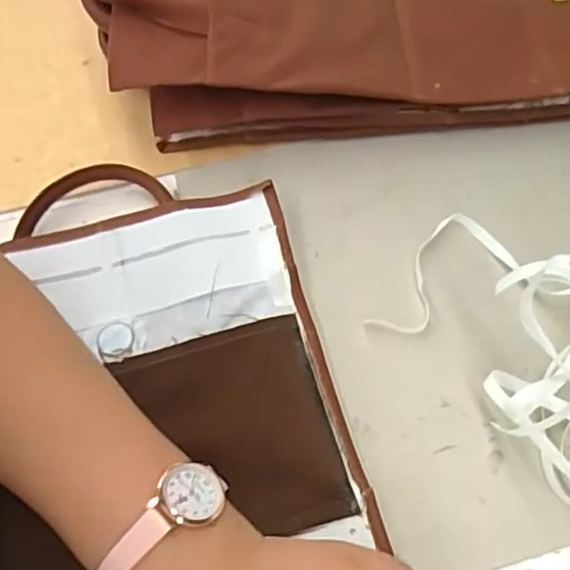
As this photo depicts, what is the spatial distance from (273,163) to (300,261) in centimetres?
8.6

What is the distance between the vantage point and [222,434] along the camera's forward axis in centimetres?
35.3

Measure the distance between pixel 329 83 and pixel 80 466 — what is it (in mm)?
293

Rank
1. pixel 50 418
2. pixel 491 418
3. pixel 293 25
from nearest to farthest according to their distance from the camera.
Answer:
pixel 50 418 < pixel 491 418 < pixel 293 25

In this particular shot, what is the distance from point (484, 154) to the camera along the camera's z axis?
0.46 meters

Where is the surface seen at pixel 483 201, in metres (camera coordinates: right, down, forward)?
(0.144, -0.060, 0.445)

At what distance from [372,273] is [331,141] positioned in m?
0.12

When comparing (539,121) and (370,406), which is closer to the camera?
(370,406)

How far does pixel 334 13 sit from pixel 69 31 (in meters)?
0.23

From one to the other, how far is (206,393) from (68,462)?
0.323ft

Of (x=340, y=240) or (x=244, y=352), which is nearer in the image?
(x=244, y=352)

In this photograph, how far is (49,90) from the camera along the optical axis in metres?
0.52

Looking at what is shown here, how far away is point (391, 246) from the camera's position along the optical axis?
16.56 inches

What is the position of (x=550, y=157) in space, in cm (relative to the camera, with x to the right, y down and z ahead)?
(19.9, -9.5, 45.4)

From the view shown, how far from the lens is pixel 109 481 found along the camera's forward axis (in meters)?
0.29

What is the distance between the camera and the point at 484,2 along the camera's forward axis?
0.51 meters

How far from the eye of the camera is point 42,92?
1.715 ft

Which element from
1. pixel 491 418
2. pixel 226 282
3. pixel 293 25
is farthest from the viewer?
pixel 293 25

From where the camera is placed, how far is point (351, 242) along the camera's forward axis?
42.7 cm

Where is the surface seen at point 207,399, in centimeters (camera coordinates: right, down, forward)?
(-4.2, 6.4, 36.6)

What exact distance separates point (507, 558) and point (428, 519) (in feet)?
0.15

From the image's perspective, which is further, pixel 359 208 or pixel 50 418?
pixel 359 208

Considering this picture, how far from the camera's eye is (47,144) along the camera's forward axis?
491 mm
